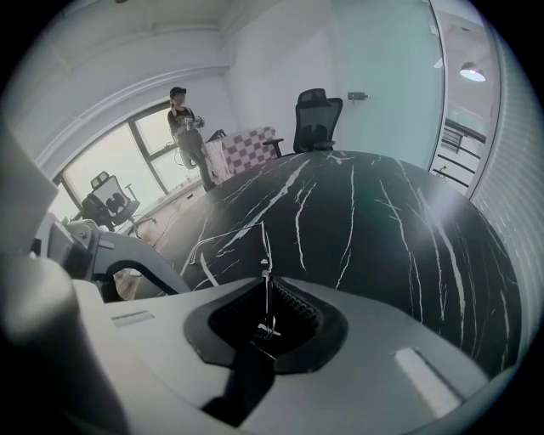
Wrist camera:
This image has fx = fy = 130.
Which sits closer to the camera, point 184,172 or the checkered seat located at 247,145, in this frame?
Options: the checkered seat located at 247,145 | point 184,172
the checkered seat located at 247,145
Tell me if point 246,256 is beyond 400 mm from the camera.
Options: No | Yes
No
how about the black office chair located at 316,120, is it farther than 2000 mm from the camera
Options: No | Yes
No
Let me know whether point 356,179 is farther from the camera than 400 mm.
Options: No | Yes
No
